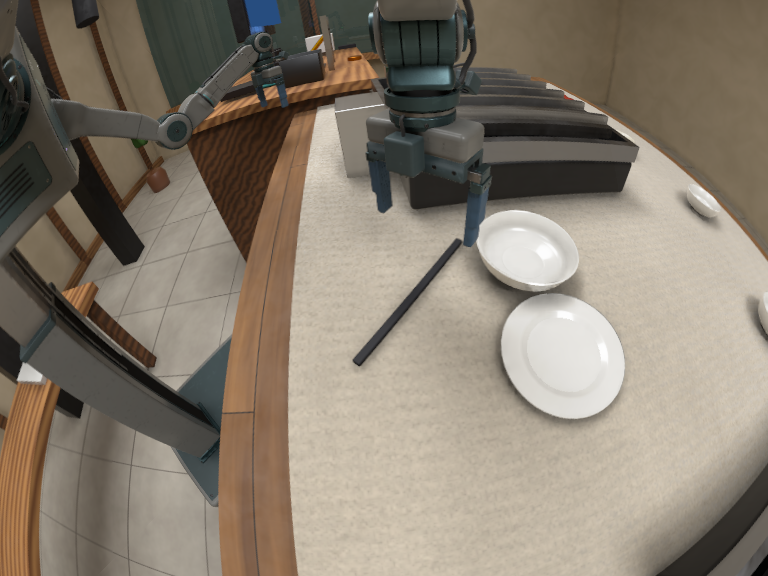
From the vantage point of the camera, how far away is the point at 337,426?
0.319 metres

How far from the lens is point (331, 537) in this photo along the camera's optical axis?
0.238m

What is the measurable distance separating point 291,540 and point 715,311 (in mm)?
752

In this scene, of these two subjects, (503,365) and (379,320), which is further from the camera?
(379,320)

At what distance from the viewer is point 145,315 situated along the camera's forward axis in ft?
4.973

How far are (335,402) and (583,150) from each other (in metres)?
0.604

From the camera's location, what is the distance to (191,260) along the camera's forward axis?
178.7cm

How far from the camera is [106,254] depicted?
2.065 meters

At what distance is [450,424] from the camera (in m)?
0.309

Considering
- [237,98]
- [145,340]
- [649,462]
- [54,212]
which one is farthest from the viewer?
[54,212]

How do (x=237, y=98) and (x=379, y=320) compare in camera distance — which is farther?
(x=237, y=98)

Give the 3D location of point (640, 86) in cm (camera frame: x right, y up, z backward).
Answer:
(366.5, 287.9, -261.1)

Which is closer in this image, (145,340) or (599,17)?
(145,340)

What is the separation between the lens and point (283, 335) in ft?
1.360

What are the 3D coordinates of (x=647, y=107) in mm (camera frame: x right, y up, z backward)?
(3719, 2548, -2658)

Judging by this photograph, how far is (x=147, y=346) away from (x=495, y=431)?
182.0cm

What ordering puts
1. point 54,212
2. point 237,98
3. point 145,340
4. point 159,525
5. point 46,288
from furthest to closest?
point 54,212
point 145,340
point 237,98
point 159,525
point 46,288

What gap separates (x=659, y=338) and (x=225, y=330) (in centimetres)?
161.8

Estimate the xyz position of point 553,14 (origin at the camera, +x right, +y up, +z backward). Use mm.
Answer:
(2247, 3625, -2471)

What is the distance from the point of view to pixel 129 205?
264.8 cm

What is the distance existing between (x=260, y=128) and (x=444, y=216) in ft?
3.337

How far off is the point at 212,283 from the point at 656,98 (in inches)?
213.91

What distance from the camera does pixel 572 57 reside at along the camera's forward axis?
2941 millimetres
